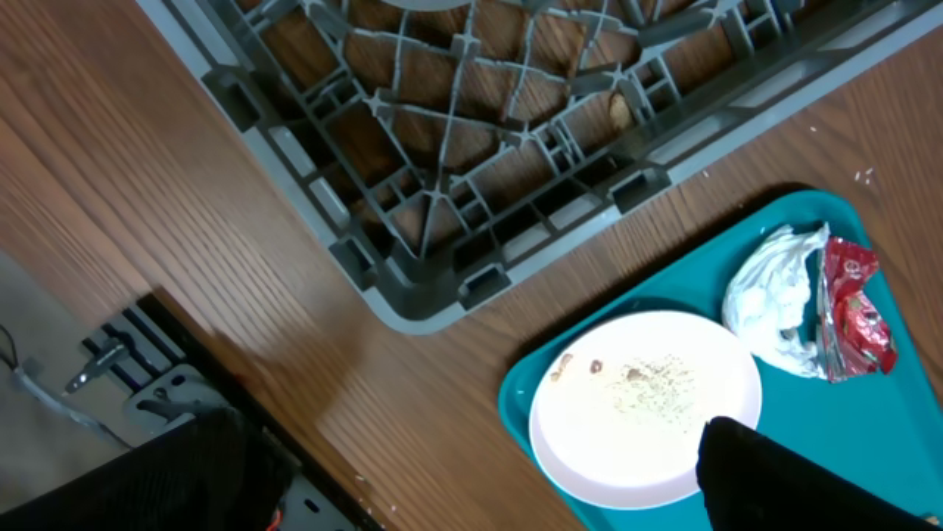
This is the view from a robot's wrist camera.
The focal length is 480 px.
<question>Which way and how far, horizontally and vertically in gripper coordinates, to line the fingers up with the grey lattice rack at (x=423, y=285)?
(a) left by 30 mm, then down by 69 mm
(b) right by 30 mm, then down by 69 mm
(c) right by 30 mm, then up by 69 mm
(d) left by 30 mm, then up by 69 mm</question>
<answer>a</answer>
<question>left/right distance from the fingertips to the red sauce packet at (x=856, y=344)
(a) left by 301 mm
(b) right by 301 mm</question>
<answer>b</answer>
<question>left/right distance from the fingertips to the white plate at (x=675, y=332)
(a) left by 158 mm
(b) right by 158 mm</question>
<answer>b</answer>
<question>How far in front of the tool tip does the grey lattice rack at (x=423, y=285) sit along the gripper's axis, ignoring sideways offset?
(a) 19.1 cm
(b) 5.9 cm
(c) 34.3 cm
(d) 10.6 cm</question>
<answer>a</answer>
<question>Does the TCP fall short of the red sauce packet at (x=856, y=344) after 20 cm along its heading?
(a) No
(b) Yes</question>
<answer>b</answer>
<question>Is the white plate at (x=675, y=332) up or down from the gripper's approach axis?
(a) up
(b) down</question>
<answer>b</answer>
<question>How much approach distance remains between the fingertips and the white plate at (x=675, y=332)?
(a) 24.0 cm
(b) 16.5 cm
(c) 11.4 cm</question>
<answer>a</answer>
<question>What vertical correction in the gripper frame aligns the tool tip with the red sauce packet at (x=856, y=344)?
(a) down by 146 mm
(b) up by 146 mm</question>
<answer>a</answer>
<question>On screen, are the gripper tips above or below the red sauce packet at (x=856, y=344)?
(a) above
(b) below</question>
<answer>b</answer>
